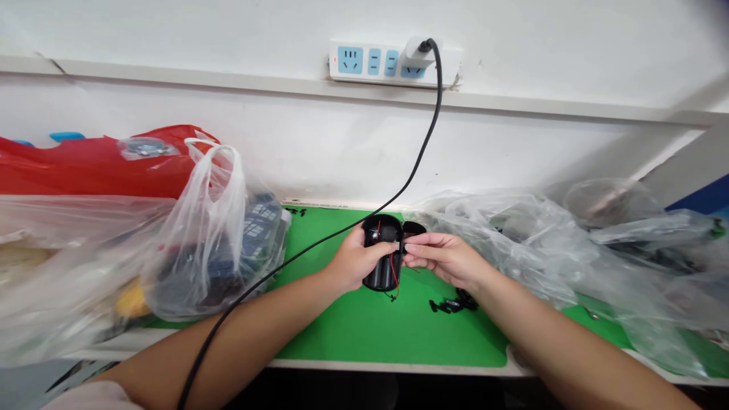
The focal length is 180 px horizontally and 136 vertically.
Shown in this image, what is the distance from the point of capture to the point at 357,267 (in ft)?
0.75

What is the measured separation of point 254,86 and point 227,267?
0.36 metres

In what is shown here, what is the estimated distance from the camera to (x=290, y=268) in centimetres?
32.3

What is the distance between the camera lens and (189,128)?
325 mm

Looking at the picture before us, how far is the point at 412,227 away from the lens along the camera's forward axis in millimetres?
394

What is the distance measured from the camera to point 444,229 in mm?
408

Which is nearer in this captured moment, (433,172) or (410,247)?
(410,247)

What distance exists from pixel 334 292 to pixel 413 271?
0.17 metres

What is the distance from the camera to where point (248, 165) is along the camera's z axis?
0.40 m

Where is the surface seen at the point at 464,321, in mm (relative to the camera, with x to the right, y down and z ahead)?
(143, 228, 266)

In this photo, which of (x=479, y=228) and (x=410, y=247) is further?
(x=479, y=228)

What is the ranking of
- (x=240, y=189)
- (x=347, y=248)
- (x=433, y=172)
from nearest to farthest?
(x=240, y=189)
(x=347, y=248)
(x=433, y=172)

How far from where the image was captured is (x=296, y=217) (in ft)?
1.49

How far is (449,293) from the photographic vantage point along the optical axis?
0.999 ft

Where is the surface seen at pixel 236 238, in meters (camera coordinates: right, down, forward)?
(-0.147, 0.049, 0.199)

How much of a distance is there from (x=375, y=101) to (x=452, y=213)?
0.34 meters

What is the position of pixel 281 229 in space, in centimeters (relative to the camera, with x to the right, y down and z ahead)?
(-17.5, 6.5, 36.0)

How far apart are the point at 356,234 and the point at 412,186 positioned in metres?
0.27

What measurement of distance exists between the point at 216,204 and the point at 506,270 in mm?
407

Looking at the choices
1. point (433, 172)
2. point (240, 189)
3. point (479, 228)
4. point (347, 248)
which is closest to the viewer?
point (240, 189)

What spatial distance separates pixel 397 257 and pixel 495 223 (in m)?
0.35

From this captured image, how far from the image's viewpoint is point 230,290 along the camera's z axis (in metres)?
0.21
